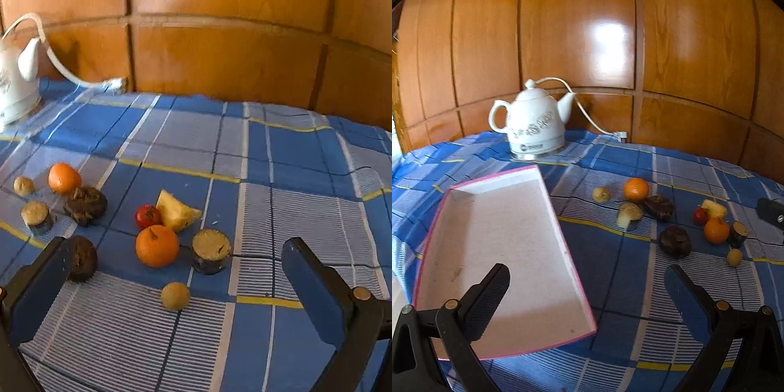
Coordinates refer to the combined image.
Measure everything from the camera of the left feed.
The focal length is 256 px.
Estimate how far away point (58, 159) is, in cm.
34.3
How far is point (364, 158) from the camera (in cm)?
33.8
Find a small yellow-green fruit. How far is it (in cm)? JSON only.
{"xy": [175, 295], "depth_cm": 18.4}
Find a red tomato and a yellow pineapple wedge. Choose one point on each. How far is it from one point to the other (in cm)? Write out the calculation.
Red tomato: pixel (147, 215), depth ≈ 24.6 cm
Yellow pineapple wedge: pixel (176, 213), depth ≈ 24.1 cm
Offset across the image ≈ 2.9 cm
Depth offset = 24.6 - 24.1 = 0.5 cm
Total distance = sqrt(offset across the image^2 + depth offset^2) = sqrt(2.9^2 + 0.5^2) = 2.9 cm
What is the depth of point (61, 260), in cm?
9.0
